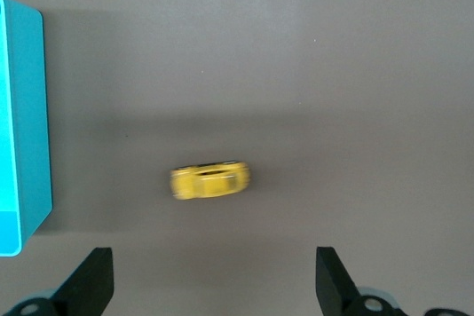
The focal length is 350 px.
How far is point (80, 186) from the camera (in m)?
0.52
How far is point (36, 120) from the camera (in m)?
0.46
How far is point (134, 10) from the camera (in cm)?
46.8
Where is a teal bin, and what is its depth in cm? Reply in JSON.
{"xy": [0, 171], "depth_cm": 51.0}
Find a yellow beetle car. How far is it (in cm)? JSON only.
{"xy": [209, 180], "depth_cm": 47.8}
